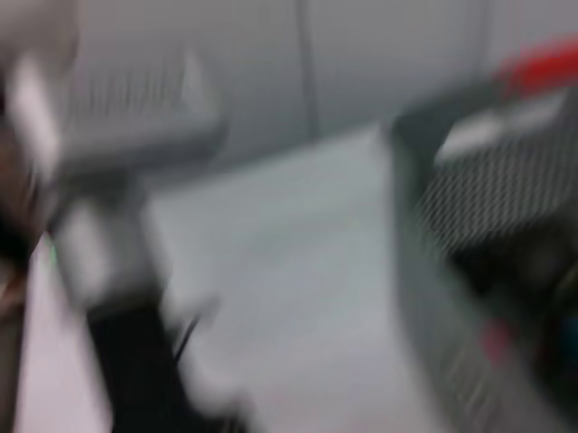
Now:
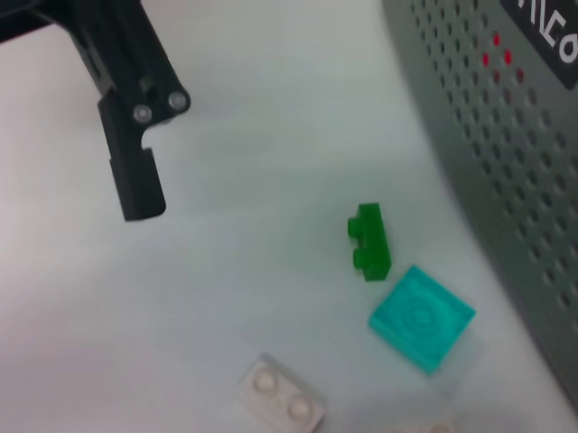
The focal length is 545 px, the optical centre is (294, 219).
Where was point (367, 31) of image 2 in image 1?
[378, 360]
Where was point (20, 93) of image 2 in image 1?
out of view
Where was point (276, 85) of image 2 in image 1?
[329, 415]
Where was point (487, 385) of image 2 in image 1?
out of view
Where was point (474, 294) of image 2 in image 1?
out of view
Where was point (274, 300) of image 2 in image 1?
out of view
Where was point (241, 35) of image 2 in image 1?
[300, 381]
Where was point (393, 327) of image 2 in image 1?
out of view
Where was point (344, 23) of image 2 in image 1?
[363, 356]
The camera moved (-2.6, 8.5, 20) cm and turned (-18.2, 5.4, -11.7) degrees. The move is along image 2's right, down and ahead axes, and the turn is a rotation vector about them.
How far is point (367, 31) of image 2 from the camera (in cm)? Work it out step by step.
Match in image 1: (378, 360)
Lens distortion: small
Without the rotation = (378, 360) rotated by (18.2, -5.4, 11.7) degrees = (312, 193)
Disparity in y = 193 - 31 = 162 px
Pixels from centre = 193 - 219 = -26 px
Depth = (focal length × move down - pixels from centre × move ahead) / disparity = (545 × 8.5 - (-26) × 20) / 162 = (4632.5 - (-520)) / 162 = 5152.5 / 162 = 31.8 cm
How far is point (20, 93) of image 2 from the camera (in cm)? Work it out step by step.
Match in image 1: out of view, so can't triangulate
Depth by eye ≈ 28.4 cm
